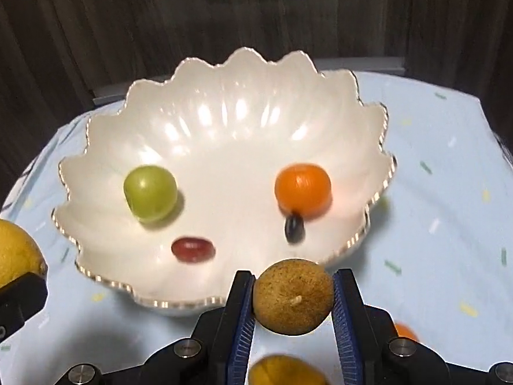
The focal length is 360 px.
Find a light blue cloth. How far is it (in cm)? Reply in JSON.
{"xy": [461, 227], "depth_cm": 27.3}
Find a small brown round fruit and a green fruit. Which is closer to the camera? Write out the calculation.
Small brown round fruit: pixel (293, 296), depth ≈ 10.4 cm
Green fruit: pixel (149, 193), depth ≈ 27.4 cm
Compare the depths: 10.4 < 27.4
Closer: small brown round fruit
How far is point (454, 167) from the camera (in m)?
0.32
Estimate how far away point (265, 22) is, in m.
0.52
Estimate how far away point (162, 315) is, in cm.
24.8
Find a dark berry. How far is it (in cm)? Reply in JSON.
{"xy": [295, 227], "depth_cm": 27.1}
